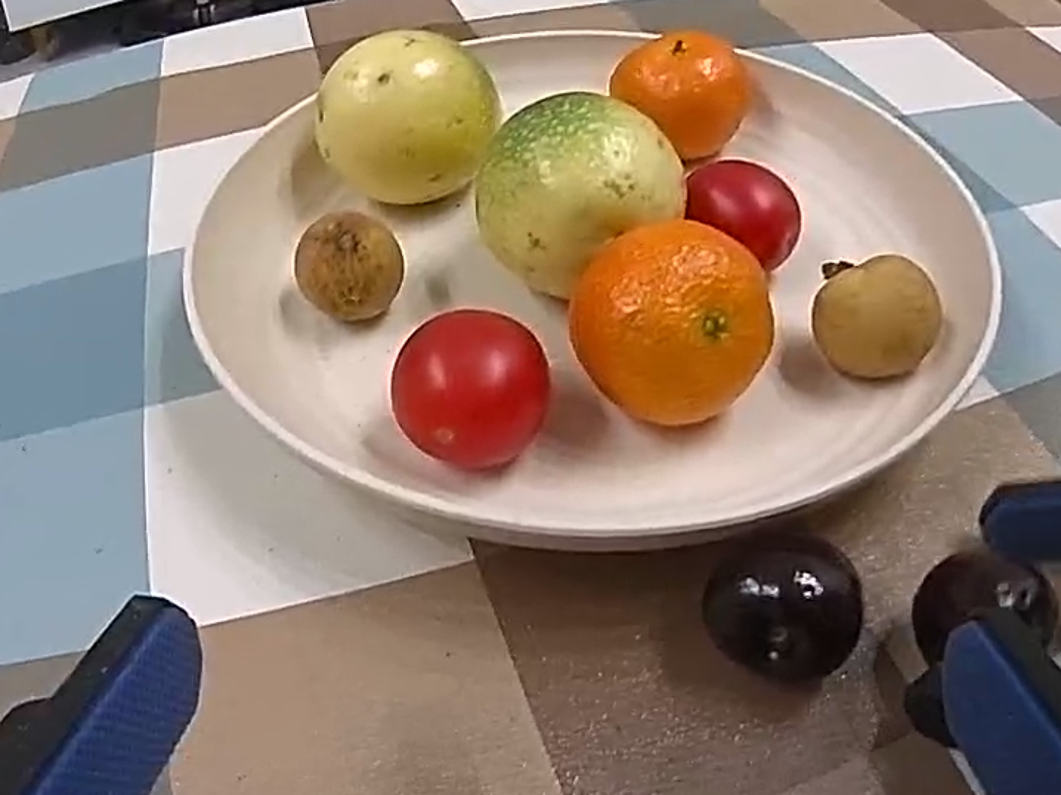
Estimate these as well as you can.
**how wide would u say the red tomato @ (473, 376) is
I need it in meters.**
About 0.031 m.

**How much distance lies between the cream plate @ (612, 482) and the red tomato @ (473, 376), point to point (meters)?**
About 0.038 m.

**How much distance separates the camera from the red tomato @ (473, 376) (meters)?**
About 0.173 m.

